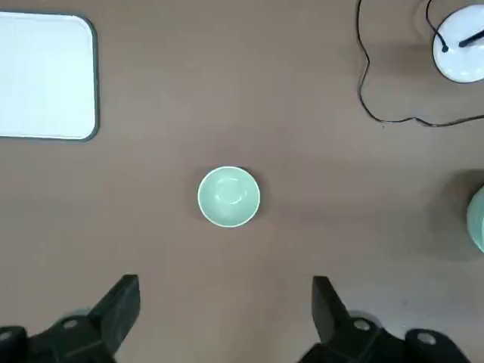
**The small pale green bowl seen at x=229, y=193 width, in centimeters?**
12.3

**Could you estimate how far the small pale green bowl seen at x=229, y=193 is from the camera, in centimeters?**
60.5

